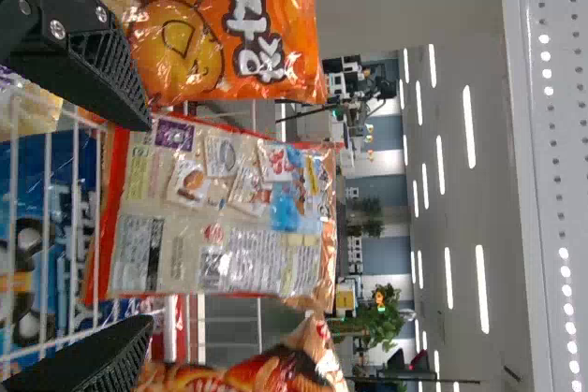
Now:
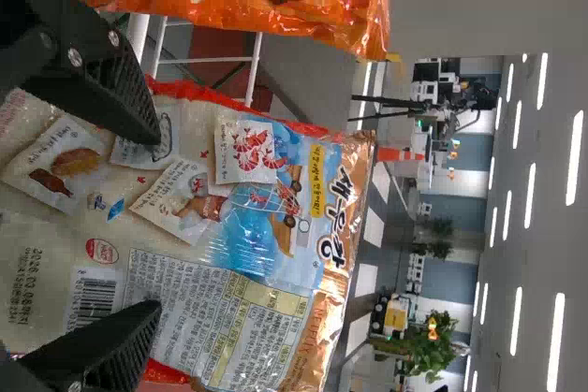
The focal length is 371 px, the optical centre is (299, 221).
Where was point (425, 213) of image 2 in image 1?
[354, 197]
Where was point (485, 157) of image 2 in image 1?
[397, 136]
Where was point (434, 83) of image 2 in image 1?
[341, 74]
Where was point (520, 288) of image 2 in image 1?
[447, 249]
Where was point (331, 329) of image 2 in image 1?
[329, 249]
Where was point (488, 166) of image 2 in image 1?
[401, 144]
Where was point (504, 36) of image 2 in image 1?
[392, 36]
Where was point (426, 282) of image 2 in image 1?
[366, 260]
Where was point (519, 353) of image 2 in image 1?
[455, 306]
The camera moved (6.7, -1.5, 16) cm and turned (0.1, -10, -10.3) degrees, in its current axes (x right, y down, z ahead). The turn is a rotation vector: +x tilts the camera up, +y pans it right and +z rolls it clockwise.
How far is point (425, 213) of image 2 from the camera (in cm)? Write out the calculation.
Match in image 1: (354, 197)
Lens distortion: small
Corrected for the turn = (354, 197) rotated by (-0.1, 10, 10.3) degrees = (426, 213)
Disparity in x = 426 - 425 = 1 px, too small to triangulate
Estimated depth ≈ 824.4 cm
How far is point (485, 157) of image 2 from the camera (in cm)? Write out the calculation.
Match in image 1: (397, 136)
Lens distortion: small
Corrected for the turn = (397, 136) rotated by (-0.1, 10, 10.3) degrees = (485, 157)
Disparity in x = 485 - 485 = 0 px, too small to triangulate
Estimated depth ≈ 763.4 cm
